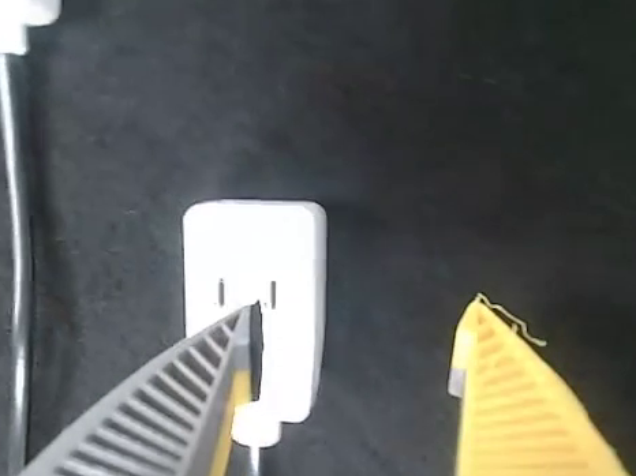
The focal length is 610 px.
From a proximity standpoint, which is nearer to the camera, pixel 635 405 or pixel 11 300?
pixel 635 405

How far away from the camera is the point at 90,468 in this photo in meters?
0.083

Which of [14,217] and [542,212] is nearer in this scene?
[542,212]

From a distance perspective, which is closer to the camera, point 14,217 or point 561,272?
point 561,272

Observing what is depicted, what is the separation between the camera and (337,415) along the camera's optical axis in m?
0.157

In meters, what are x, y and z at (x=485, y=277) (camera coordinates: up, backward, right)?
(-0.009, -0.147, 0.040)

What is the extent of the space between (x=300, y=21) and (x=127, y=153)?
0.056 m

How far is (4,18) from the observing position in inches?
5.80

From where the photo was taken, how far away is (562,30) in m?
0.140

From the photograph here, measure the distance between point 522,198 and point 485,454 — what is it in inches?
2.81

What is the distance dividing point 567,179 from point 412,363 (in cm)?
5.6

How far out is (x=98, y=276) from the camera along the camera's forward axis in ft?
0.539

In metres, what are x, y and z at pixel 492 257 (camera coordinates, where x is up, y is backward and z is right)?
(-0.005, -0.147, 0.041)

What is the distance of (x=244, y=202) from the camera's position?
145 mm

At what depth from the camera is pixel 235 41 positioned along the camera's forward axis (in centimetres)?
15.2

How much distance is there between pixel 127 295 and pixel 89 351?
20 mm

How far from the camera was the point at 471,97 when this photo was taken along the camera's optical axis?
0.144 m
